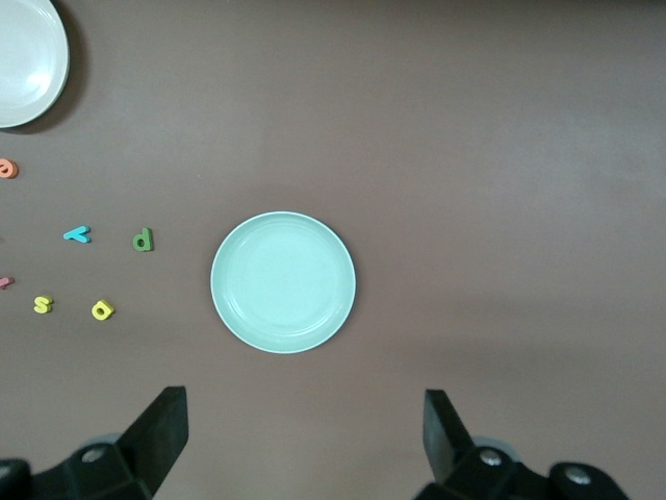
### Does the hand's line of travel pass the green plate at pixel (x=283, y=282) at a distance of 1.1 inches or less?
nope

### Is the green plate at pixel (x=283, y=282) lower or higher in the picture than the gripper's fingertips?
higher

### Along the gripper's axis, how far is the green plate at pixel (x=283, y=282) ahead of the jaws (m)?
0.408 metres

